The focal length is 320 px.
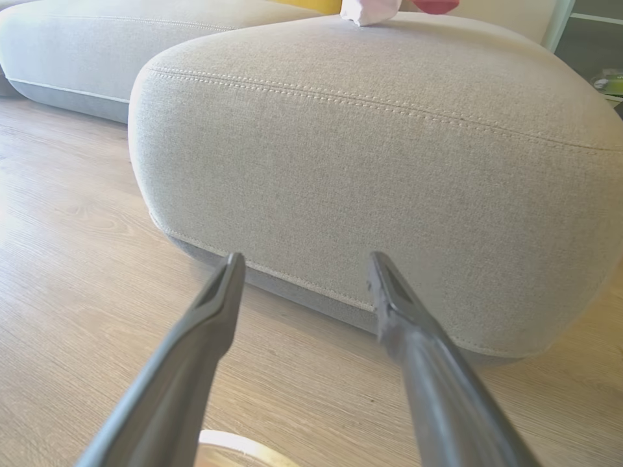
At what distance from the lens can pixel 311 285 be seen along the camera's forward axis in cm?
39.4

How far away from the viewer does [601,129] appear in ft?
0.801

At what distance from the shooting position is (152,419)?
0.064m

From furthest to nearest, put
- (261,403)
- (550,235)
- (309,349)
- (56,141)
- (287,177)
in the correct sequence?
1. (56,141)
2. (309,349)
3. (261,403)
4. (287,177)
5. (550,235)

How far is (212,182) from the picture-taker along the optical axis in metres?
0.368

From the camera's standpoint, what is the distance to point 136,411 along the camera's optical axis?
6.4cm

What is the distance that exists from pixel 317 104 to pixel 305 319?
32.8 cm

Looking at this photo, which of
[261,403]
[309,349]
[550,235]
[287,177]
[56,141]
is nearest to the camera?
[550,235]

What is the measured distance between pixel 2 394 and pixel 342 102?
52.7cm

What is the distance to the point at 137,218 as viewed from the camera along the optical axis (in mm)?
673

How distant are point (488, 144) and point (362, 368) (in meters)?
0.329

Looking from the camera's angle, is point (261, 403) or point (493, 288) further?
point (261, 403)

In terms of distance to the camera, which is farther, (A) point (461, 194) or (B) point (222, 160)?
(B) point (222, 160)

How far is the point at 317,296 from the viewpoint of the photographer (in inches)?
16.24

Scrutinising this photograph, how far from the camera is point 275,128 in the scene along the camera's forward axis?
30.8 cm

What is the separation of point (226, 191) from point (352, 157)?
0.519 feet

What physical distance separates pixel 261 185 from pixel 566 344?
1.726 feet

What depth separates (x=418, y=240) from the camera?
29.4 cm

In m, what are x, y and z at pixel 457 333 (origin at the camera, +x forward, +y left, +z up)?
(0.333, -0.152, -0.104)

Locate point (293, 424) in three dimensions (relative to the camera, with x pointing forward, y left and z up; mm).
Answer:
(381, 21, -226)

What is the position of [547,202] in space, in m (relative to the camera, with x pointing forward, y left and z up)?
(0.242, -0.184, 0.025)

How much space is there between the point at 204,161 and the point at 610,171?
14.75 inches
